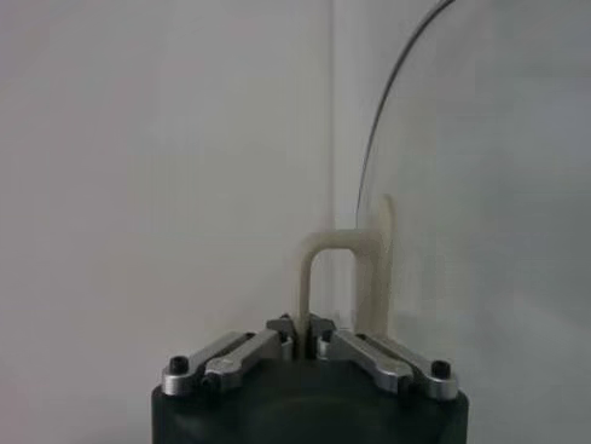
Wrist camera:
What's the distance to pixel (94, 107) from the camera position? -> Pixel (94, 107) sits about 51.2 cm away.
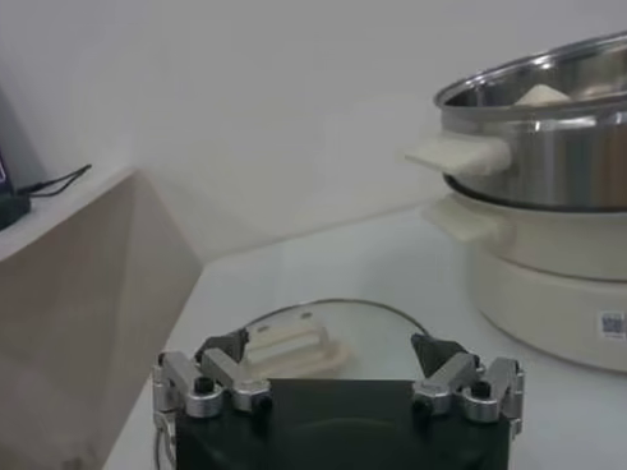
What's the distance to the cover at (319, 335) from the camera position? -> The cover at (319, 335) sits about 38.1 cm away.
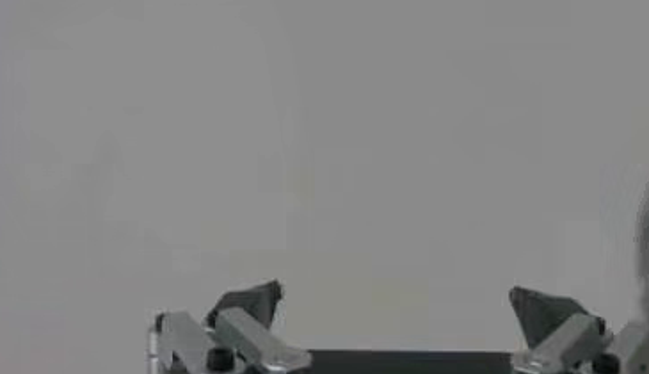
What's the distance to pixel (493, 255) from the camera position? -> Pixel (493, 255) sits about 60.7 cm away.
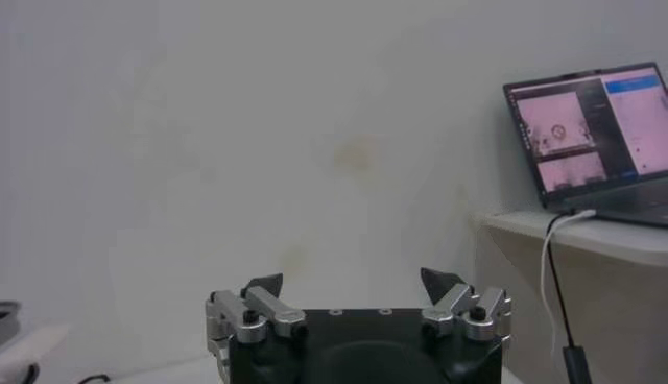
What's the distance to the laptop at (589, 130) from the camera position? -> The laptop at (589, 130) sits about 72.0 cm away.
